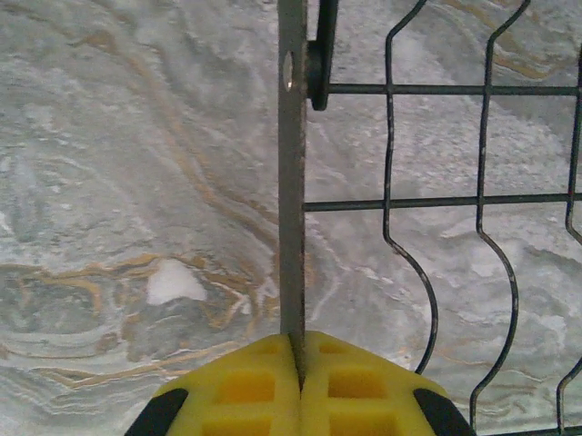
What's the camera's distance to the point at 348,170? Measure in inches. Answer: 5.5 inches
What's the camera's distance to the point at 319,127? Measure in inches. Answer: 5.4 inches
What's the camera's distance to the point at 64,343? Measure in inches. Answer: 5.2 inches
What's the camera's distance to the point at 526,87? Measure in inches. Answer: 5.7 inches
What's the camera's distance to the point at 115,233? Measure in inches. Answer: 5.2 inches
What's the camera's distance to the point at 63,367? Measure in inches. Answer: 5.3 inches
